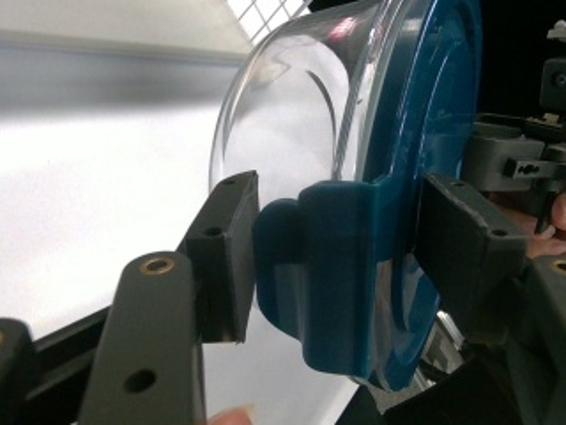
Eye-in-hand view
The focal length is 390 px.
Please tell me the depth of the spot at (480,277) as seen from the camera. Give it in centimeters.
Answer: ~7.8 centimeters
Say how far the spot at (294,50) is from the spot at (480,277). Give it in centimeters.
Answer: ~10.6 centimeters
Please determine whether the spot at (294,50) is closer to the camera than the spot at (43,115).
Answer: Yes
